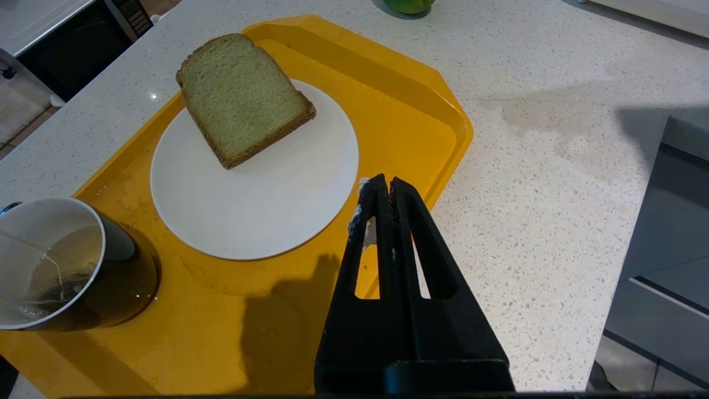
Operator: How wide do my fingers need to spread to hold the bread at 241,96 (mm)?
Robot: approximately 101 millimeters
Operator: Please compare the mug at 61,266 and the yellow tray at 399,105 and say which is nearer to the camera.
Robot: the mug
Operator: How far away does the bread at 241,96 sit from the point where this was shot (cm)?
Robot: approximately 35.9 centimeters
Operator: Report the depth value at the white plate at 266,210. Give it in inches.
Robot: approximately 13.4 inches
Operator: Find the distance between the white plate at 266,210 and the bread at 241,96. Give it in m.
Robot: approximately 0.118 meters
